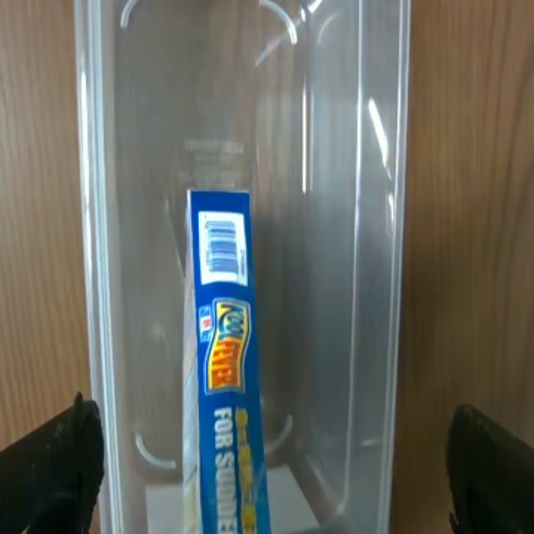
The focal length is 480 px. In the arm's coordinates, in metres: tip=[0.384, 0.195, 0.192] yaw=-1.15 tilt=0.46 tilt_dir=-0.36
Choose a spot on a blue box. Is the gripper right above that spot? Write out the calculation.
Blue box: at (224, 457)
Going straight down, the gripper lands at: (203, 343)
Offset right in the picture ≈ 0.003 m
Offset up in the picture ≈ -0.033 m
Picture right, in the arm's axes = (cos(yaw), sin(yaw)) = (cos(-1.15), sin(-1.15)) = (0.408, -0.913)
Picture up, in the arm's axes = (-sin(yaw), cos(yaw)) = (0.913, 0.408)
Move = offset right * picture right + offset up * picture up = 0.003 * (0.408, -0.913) + (-0.033) * (0.913, 0.408) = (-0.029, -0.016) m
New position = tip + move = (0.384, 0.195) + (-0.029, -0.016) = (0.355, 0.179) m
Length of the move = sqrt((-0.029)^2 + (-0.016)^2) = 0.033 m
Lined up (within 0.02 m)? 0.033 >= 0.02, so no
